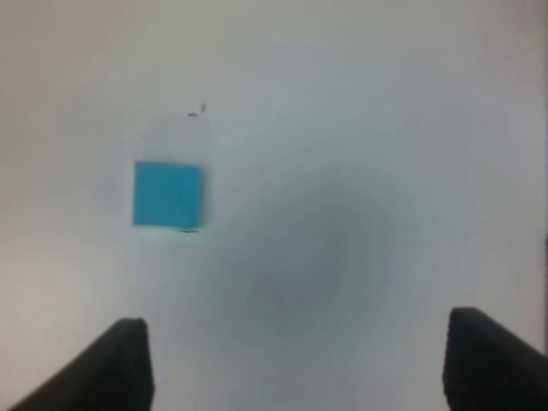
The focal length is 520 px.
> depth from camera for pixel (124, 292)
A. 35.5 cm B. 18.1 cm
A. 35.5 cm
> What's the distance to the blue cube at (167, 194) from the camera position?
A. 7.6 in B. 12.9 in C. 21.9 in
B. 12.9 in
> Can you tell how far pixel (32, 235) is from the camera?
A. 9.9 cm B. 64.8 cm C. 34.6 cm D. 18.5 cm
C. 34.6 cm
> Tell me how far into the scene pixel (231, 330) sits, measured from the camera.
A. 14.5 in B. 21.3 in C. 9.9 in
A. 14.5 in
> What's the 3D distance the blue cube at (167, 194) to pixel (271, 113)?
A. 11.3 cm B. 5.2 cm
A. 11.3 cm
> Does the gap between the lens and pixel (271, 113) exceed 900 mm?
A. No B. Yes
A. No
